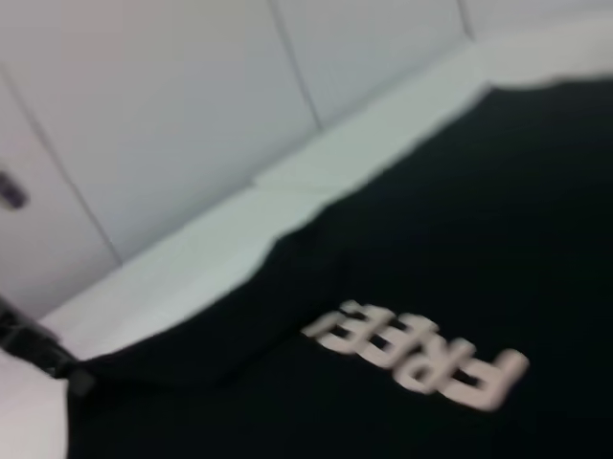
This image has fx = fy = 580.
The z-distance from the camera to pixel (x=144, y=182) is 34.1 in.
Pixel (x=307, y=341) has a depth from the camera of 17.7 in.
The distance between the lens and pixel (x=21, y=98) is 29.9 in.
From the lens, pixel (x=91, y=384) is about 19.7 in away.
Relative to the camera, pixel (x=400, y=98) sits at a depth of 39.4 in.
